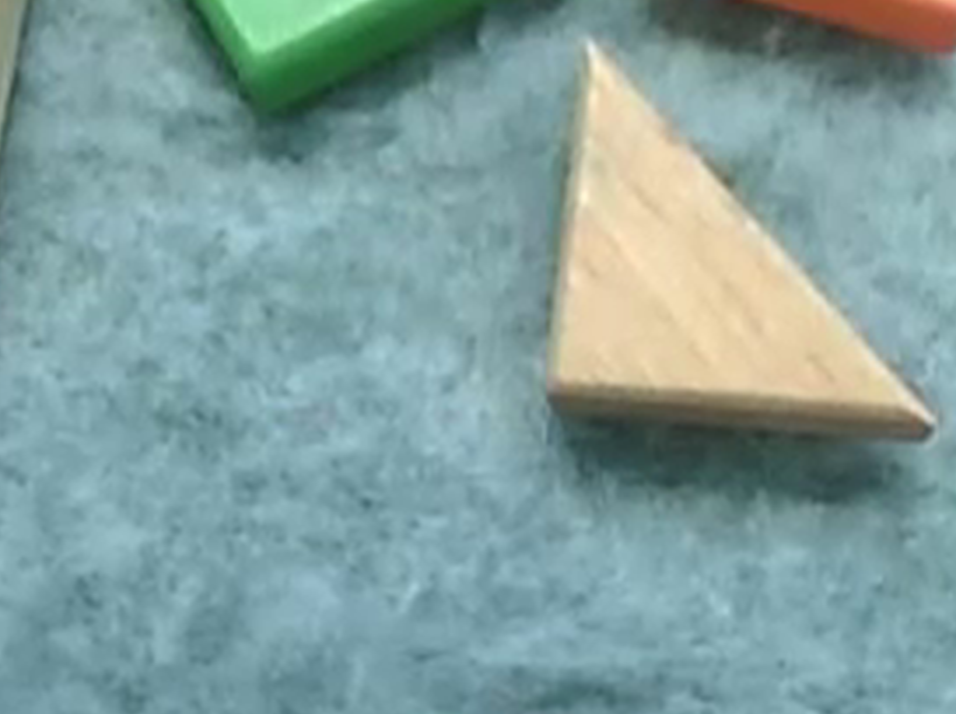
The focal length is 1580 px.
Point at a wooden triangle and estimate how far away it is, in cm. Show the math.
Position in the image: (695, 320)
Edges: (571, 412), (768, 232)
Apparent size = sqrt((768 - 571)**2 + (412 - 232)**2) = 267 px
Real size ~ 2.5 cm
Distance = focal length * real size / apparent size = 1580 * 2.5 / 267 = 14.8 cm
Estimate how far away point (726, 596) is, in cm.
14.8
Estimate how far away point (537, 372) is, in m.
0.152
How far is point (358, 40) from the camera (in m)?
0.152
